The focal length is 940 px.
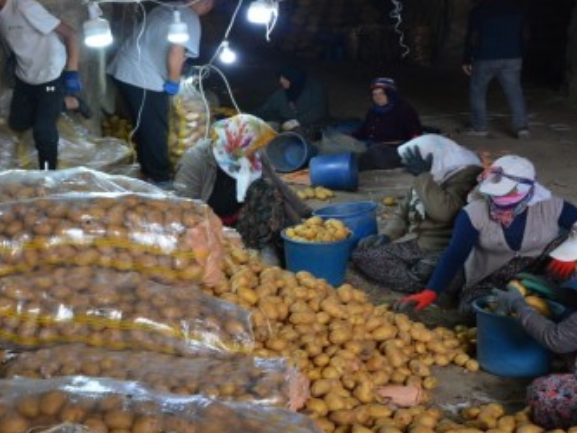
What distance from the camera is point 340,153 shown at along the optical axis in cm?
829

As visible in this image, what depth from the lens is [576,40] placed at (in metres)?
11.3

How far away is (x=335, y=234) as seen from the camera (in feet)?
18.4

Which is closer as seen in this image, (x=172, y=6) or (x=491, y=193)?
(x=491, y=193)

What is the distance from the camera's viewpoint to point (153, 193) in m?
4.39

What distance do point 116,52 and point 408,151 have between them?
3.25 meters

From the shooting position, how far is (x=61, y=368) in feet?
10.4

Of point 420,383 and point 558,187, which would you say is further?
point 558,187

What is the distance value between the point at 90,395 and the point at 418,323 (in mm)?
2312

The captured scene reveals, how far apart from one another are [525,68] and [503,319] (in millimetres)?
10318

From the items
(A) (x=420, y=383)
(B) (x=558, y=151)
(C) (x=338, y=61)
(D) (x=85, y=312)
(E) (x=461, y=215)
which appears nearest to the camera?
(D) (x=85, y=312)

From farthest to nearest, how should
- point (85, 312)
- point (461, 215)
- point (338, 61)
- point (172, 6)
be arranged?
point (338, 61) → point (172, 6) → point (461, 215) → point (85, 312)

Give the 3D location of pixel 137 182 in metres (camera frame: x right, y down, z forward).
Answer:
(-0.72, -0.16, 4.56)

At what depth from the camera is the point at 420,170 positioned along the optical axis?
6345mm

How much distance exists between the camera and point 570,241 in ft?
11.7

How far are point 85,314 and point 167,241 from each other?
0.51m

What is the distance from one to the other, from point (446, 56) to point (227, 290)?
11.1m

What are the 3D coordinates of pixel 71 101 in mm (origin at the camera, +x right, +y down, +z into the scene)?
(-1641, -876, 7238)

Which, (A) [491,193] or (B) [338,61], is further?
(B) [338,61]

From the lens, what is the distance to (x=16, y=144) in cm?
740

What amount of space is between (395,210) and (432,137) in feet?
3.72

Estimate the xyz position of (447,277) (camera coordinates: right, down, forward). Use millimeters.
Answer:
(866, 334, 5079)

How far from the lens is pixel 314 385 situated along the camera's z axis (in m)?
3.74
